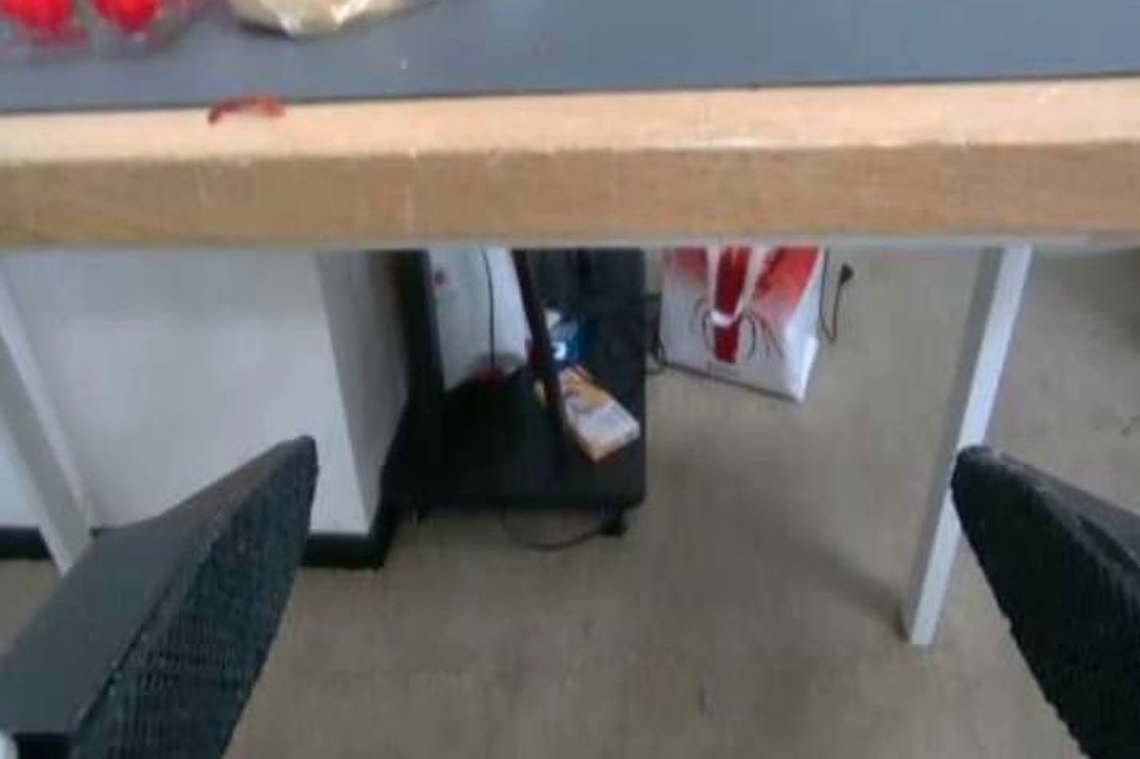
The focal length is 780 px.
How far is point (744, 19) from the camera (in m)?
0.29
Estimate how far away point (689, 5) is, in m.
0.31
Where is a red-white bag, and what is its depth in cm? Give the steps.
Position in the image: (741, 304)
Edges: (660, 315), (818, 324)
Size in pixels = √((818 − 660)² + (324 − 315)²) = 158 px
Real size ≈ 28.5 cm
Distance from the camera = focal length × real size ÷ size in pixels = 780 × 28.5 ÷ 158 = 140.7 cm
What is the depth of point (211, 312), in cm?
100.0
